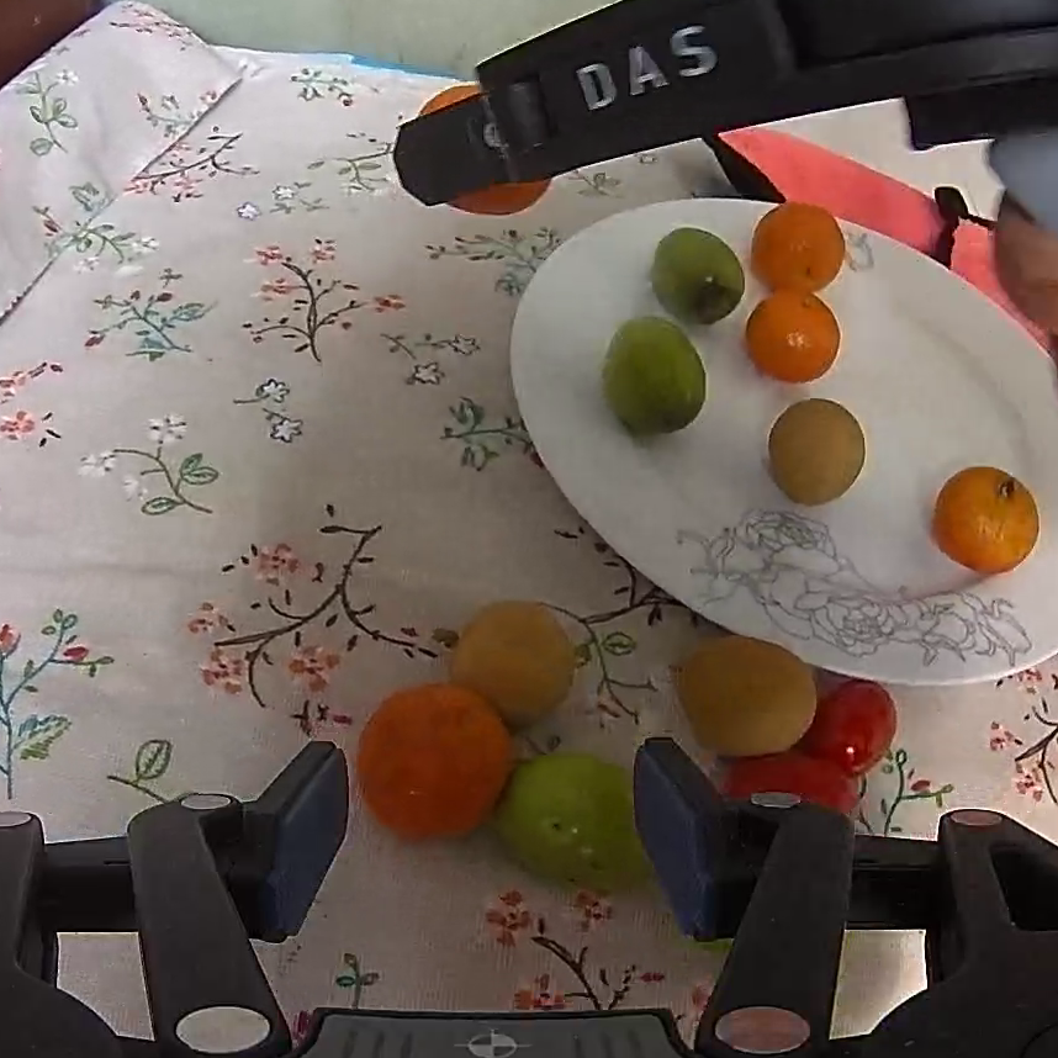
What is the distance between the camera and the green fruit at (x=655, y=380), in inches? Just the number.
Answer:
10
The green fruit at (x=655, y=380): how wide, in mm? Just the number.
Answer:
28
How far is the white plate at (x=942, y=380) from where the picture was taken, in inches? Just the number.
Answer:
12
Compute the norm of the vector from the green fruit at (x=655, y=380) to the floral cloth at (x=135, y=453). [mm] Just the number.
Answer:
141
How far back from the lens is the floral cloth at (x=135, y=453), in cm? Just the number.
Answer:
23
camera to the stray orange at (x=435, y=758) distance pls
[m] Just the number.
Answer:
0.17
